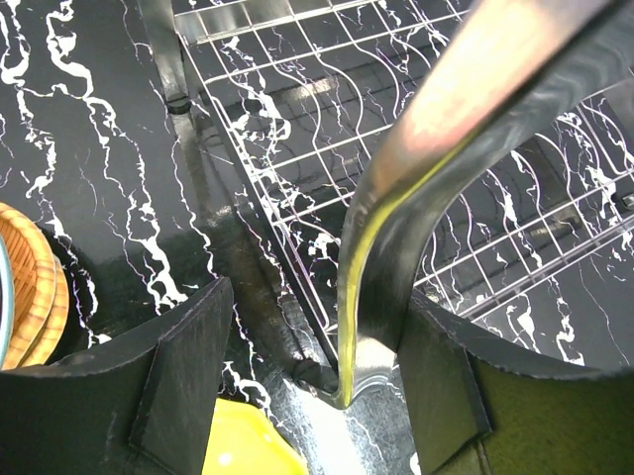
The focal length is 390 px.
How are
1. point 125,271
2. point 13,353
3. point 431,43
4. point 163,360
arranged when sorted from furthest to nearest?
1. point 431,43
2. point 125,271
3. point 13,353
4. point 163,360

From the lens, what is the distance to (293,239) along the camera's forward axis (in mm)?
326

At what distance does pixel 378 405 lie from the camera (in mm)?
305

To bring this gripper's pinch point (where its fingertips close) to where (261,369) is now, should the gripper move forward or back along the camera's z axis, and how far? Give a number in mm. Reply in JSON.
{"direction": "forward", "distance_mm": 145}

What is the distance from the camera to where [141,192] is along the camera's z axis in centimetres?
31.0

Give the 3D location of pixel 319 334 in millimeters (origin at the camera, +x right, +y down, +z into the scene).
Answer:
(1, 75, 309)

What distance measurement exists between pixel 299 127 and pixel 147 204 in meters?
0.15

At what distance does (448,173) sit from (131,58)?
364 millimetres

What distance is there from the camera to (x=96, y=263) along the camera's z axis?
29.0 cm

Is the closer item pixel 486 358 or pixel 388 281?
pixel 486 358

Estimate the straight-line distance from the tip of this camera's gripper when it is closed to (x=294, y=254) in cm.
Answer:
17.4

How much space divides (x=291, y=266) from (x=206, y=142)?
131mm

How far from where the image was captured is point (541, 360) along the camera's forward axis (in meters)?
0.07

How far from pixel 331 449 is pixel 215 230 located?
0.19 metres

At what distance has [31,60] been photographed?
0.32 metres

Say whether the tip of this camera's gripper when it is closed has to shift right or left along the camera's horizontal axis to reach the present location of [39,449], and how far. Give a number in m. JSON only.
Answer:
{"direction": "left", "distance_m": 0.035}

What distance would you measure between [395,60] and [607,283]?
30.8cm

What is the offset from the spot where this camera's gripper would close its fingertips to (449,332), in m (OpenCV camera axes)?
(0.033, 0.003, -0.057)

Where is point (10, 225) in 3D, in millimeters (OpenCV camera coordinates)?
(-203, -11, 251)

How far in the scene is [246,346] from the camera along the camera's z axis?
0.973 ft

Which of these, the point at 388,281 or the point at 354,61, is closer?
the point at 388,281

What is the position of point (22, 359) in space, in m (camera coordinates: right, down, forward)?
(-0.182, 0.073, 0.234)

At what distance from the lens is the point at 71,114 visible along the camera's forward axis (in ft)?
1.03

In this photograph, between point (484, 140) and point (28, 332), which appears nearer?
point (484, 140)

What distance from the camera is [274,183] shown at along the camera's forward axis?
33.5cm

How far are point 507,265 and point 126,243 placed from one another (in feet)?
1.09

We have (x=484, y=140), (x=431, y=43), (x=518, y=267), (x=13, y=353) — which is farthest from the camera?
(x=431, y=43)
